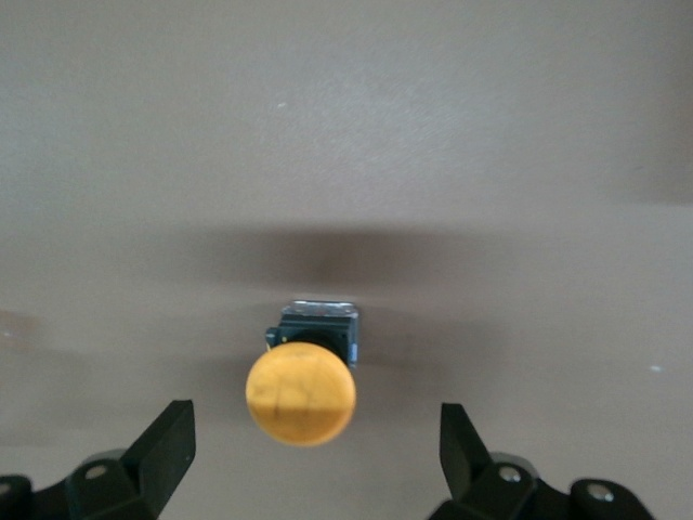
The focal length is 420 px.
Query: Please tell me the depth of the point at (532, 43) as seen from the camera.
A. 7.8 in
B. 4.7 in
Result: A
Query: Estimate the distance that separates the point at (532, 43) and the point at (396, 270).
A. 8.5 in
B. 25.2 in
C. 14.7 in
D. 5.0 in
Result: D
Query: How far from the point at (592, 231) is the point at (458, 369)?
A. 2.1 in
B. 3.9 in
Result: B
